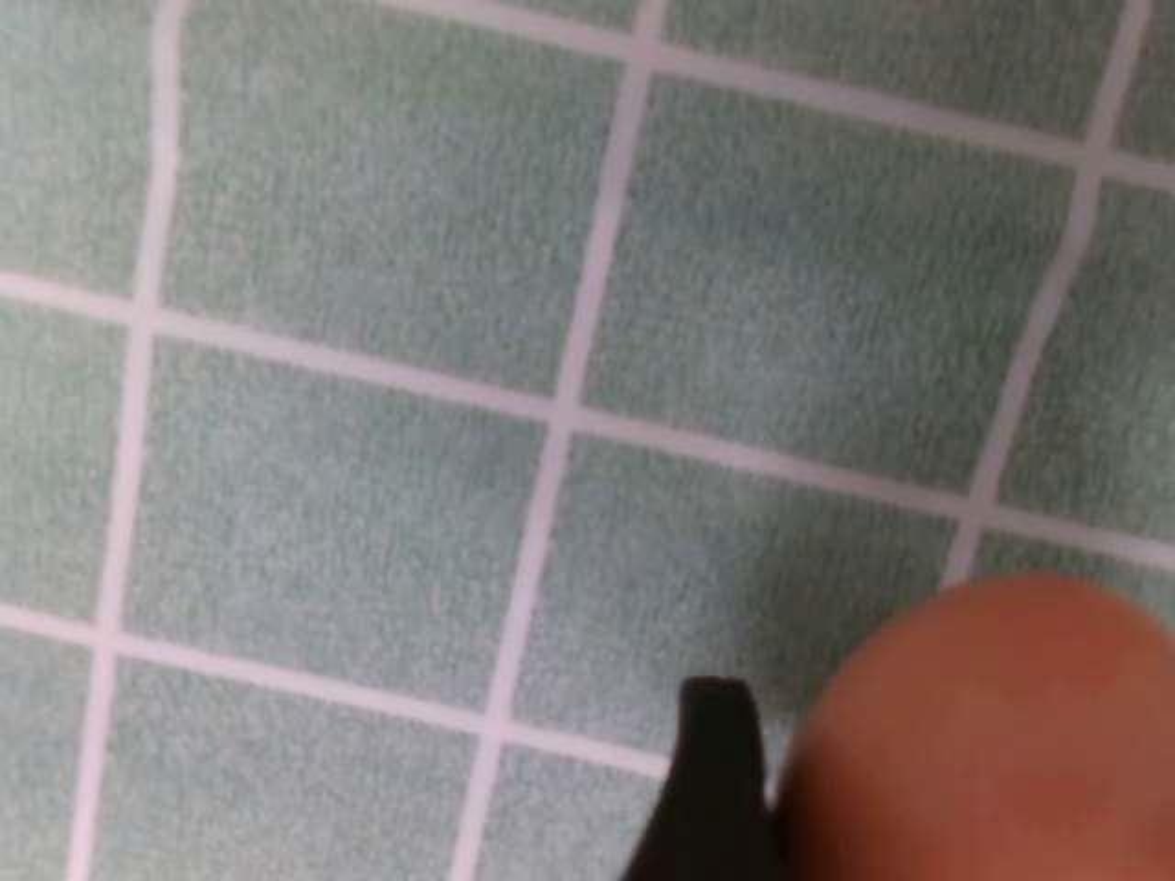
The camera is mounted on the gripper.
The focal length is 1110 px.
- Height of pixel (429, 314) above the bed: 0.0 centimetres
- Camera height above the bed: 12.3 centimetres
